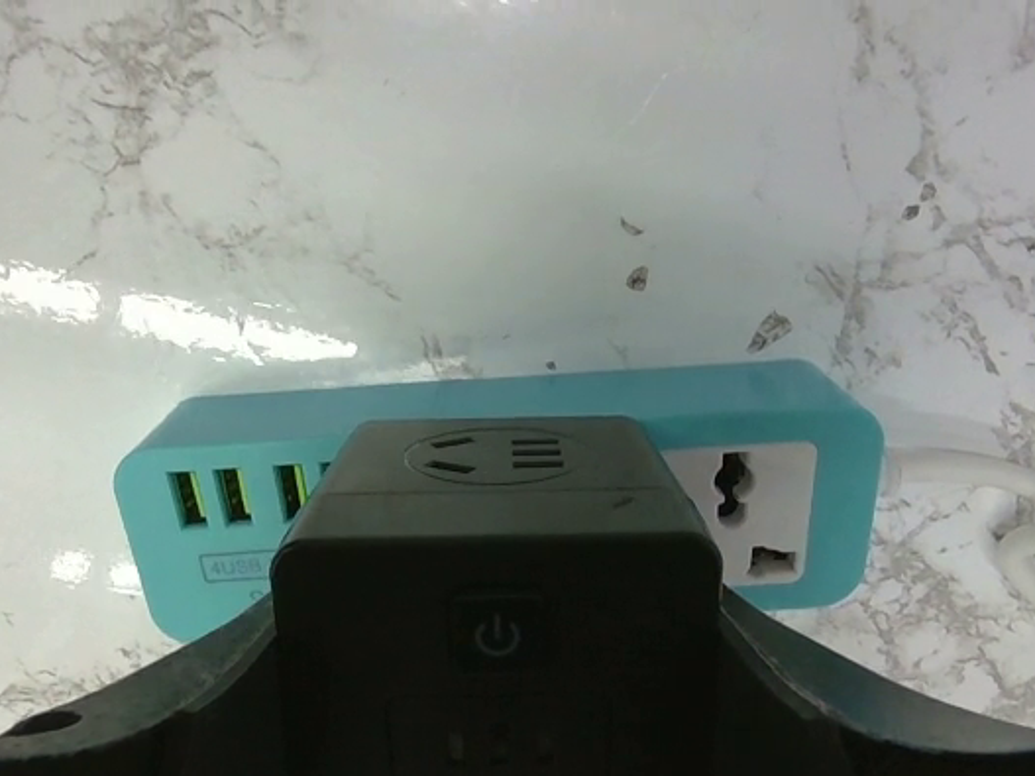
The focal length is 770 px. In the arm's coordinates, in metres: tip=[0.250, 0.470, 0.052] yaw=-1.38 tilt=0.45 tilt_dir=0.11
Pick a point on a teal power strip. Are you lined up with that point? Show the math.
Teal power strip: pixel (211, 490)
Spot straight below the gripper: (501, 580)
Error right in the image ≈ -0.060 m
Error up in the image ≈ 0.014 m
Image right, in the arm's axes = (cos(yaw), sin(yaw)) = (cos(-1.38), sin(-1.38)) = (0.190, -0.982)
Image up, in the arm's axes = (-sin(yaw), cos(yaw)) = (0.982, 0.190)
Move = error right × image right + error up × image up = -0.060 × (0.190, -0.982) + 0.014 × (0.982, 0.190) = (0.002, 0.062) m
New position = tip + move = (0.250, 0.470) + (0.002, 0.062) = (0.252, 0.532) m
Distance to move = √(0.002² + 0.062²) = 0.062 m
Lined up (within 0.02 m)? 0.062 ≥ 0.02, so no
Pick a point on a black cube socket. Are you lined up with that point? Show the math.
Black cube socket: pixel (495, 584)
Spot straight below the gripper: (501, 580)
Error right in the image ≈ -0.002 m
Error up in the image ≈ 0.025 m
Image right, in the arm's axes = (cos(yaw), sin(yaw)) = (cos(-1.38), sin(-1.38)) = (0.190, -0.982)
Image up, in the arm's axes = (-sin(yaw), cos(yaw)) = (0.982, 0.190)
Move = error right × image right + error up × image up = -0.002 × (0.190, -0.982) + 0.025 × (0.982, 0.190) = (0.024, 0.007) m
New position = tip + move = (0.250, 0.470) + (0.024, 0.007) = (0.274, 0.477) m
Distance to move = √(0.024² + 0.007²) = 0.025 m
Lined up (within 0.02 m)? 0.025 ≥ 0.02, so no
